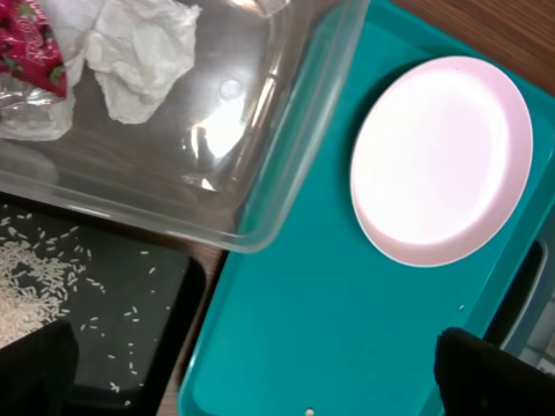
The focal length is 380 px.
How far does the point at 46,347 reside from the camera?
0.080 metres

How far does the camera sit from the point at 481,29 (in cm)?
34.4

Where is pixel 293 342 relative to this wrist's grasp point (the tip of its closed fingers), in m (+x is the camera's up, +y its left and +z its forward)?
(-0.097, -0.021, 0.270)

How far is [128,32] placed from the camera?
238 millimetres

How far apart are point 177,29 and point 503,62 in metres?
0.298

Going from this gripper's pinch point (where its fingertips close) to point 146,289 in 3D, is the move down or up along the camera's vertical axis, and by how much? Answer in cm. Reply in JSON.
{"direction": "down", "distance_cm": 3.5}

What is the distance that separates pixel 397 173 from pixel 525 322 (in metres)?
0.209

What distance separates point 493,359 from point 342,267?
0.285m

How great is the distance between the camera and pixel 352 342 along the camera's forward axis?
0.387 meters

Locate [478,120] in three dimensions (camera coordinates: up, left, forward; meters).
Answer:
(0.082, -0.187, 0.360)

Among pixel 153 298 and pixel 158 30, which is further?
pixel 153 298

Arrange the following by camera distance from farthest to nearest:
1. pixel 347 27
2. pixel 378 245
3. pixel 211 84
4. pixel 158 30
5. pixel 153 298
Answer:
pixel 378 245 > pixel 153 298 > pixel 211 84 > pixel 158 30 > pixel 347 27

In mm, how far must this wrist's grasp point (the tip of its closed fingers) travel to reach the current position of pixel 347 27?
178

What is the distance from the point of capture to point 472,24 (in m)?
0.340

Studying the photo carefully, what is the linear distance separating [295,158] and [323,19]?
0.459 ft

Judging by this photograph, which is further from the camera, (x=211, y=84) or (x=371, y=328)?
(x=371, y=328)

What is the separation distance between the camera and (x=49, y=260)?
0.280 metres

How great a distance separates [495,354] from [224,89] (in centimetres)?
25.6

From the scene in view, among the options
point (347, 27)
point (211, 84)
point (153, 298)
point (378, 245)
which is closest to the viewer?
point (347, 27)

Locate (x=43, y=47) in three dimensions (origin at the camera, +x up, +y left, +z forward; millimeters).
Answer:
(94, 137, 210)

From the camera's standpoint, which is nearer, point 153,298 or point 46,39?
point 46,39

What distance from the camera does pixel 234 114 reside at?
294mm

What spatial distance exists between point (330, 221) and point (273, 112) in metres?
0.110

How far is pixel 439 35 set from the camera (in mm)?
317

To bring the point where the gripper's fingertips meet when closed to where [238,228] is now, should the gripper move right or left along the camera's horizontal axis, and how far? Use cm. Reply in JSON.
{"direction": "left", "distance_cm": 2.6}

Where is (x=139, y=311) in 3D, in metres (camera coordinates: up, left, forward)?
(-0.088, 0.118, 0.313)

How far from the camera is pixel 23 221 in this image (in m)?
0.268
